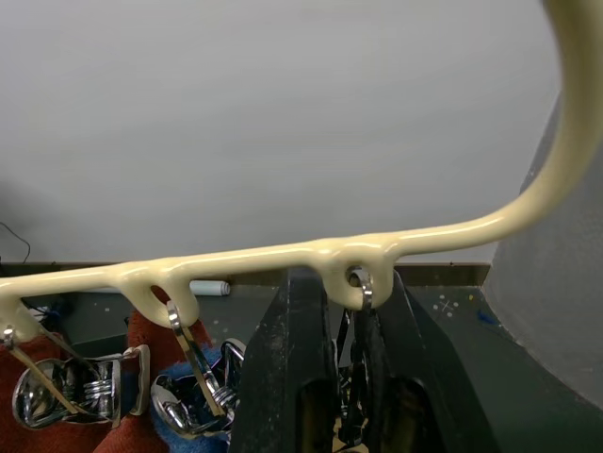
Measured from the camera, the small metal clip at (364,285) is 7.2 cm away.
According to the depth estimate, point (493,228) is 7.0 cm from the camera.
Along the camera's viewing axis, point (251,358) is 6.5 cm out.
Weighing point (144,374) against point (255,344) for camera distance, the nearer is point (255,344).
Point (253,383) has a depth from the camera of 6.2 cm.
